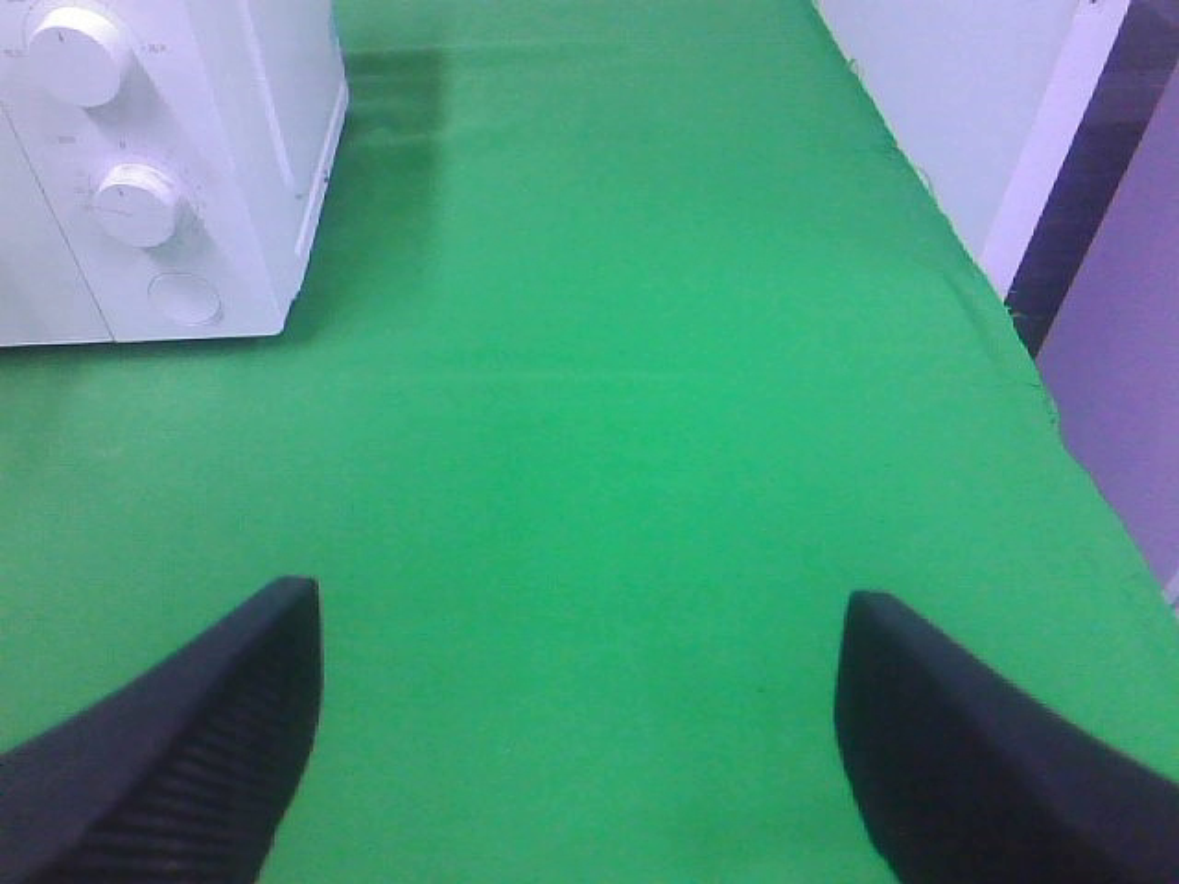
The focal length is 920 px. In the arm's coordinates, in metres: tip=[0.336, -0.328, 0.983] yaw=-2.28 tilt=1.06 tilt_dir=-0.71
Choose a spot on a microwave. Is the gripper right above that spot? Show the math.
Microwave: pixel (238, 148)
Where the gripper would land: below the picture
Error right in the picture ≈ -0.166 m
Error up in the picture ≈ 0.339 m
Picture right, in the arm's axes = (cos(yaw), sin(yaw)) = (cos(-2.28), sin(-2.28)) = (-0.651, -0.759)
Picture up, in the arm's axes = (-sin(yaw), cos(yaw)) = (0.759, -0.651)
Move = error right × picture right + error up × picture up = -0.166 × (-0.651, -0.759) + 0.339 × (0.759, -0.651) = (0.365, -0.095) m
New position = tip + move = (0.336, -0.328) + (0.365, -0.095) = (0.701, -0.423) m
Length of the move = √(0.365² + (-0.095)²) = 0.377 m
Lined up (within 0.02 m)? 0.377 ≥ 0.02, so no
